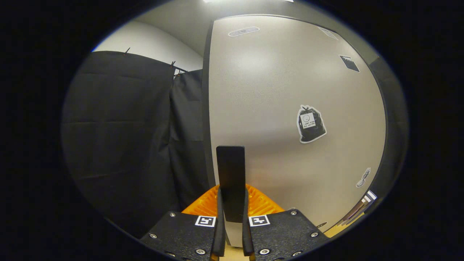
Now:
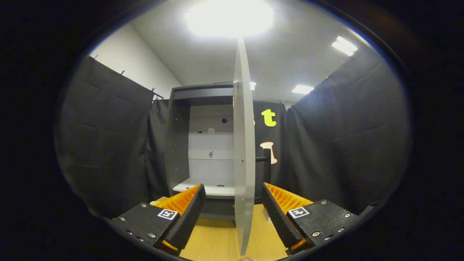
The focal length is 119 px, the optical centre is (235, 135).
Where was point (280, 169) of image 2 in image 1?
hidden
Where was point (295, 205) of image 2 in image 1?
on the gripper
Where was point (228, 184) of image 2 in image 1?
hidden
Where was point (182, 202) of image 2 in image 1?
on the gripper
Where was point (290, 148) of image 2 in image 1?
hidden
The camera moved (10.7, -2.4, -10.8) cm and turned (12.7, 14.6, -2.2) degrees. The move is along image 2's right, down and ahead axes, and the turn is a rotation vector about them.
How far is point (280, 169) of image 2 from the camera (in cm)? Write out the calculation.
Match in image 1: hidden, so can't triangulate
Estimated depth ≈ 126.9 cm
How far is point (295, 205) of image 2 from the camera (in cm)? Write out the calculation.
Match in image 1: it moves with the camera, so can't triangulate
Estimated depth ≈ 7.9 cm
